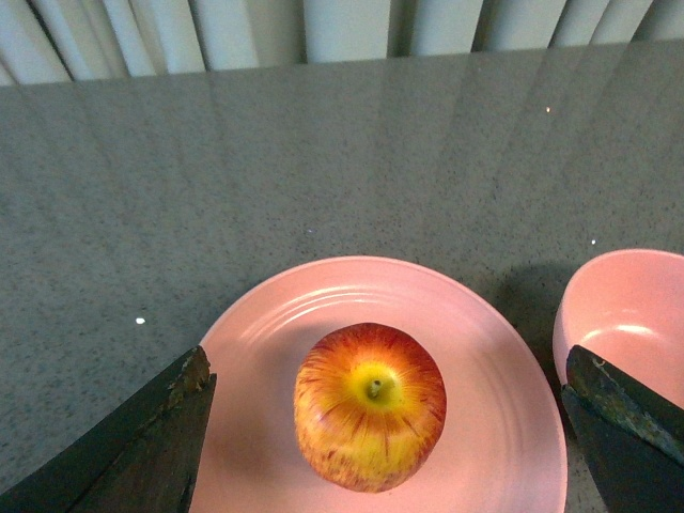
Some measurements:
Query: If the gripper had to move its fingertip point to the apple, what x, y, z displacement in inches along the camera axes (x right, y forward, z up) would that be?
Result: [0.1, 3.2, -1.2]
